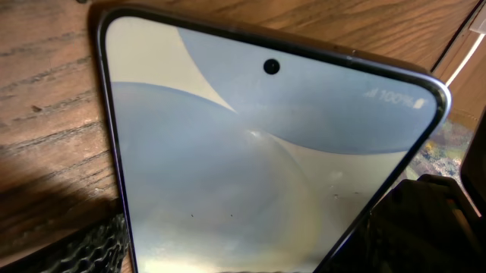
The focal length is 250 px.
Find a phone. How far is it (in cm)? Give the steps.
Pixel: (272, 124)
Endpoints: (111, 139), (424, 139)
Size in pixels = 424 - 111 = 313 px
Actual size ≈ 8.6 cm
Distance from the camera = focal length × actual size / size in pixels = 250 × 8.6 / 313 = 6.9 cm
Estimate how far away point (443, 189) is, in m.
0.12
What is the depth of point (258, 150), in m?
0.07
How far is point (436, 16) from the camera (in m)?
0.20
